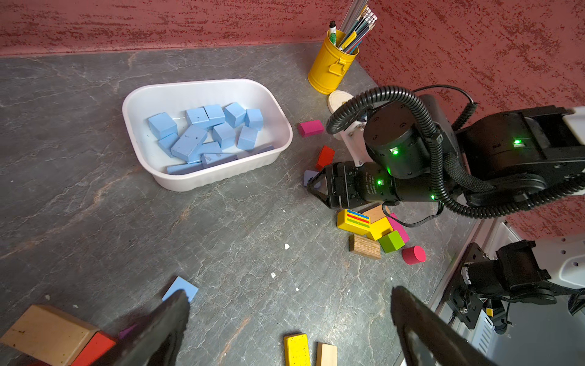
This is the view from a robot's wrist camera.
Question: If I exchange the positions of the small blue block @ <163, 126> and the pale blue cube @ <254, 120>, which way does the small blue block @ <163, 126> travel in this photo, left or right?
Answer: Right.

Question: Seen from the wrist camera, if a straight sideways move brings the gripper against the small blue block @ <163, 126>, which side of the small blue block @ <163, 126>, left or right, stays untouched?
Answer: Left.

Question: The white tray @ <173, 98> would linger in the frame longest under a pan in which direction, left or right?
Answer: Left.

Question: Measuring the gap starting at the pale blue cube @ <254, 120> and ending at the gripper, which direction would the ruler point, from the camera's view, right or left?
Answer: Right.

